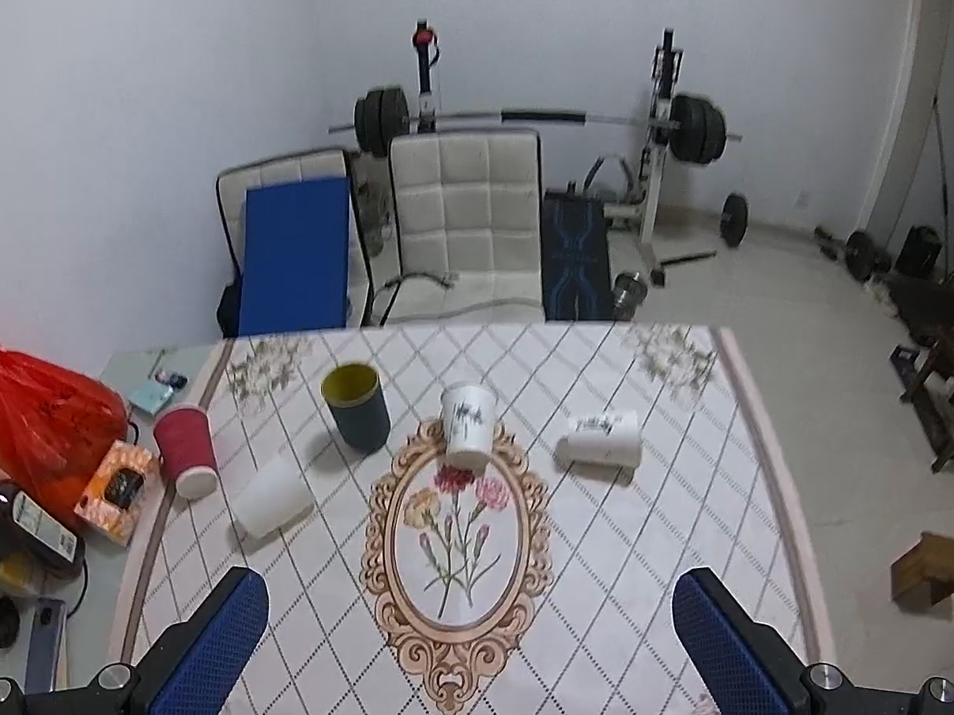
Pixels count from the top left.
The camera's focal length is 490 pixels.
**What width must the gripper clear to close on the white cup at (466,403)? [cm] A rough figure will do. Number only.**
7

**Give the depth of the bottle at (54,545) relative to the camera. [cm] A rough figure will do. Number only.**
50

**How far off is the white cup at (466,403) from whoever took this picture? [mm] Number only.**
648

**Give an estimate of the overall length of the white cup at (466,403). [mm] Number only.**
115

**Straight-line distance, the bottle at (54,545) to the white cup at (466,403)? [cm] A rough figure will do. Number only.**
65

